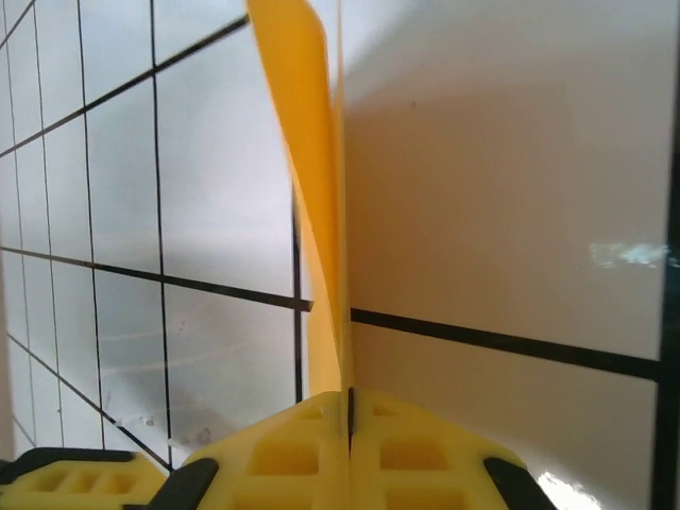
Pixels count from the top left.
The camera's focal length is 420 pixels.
(1) Can you tell how much farther the camera is from pixel [258, 257] than from pixel [379, 159]?
A. 3.9 cm
B. 2.0 cm
C. 0.5 cm
D. 1.0 cm
Solution: A
(2) Pixel [236, 257] from pixel [258, 257], distance? (in cm)
Solution: 1.5 cm.
(3) is pixel [473, 137] behind pixel [87, 474] depth-wise
A. Yes
B. No
Solution: B
(4) Pixel [545, 179] — depth?
A. 13.4 cm
B. 8.7 cm
Solution: B
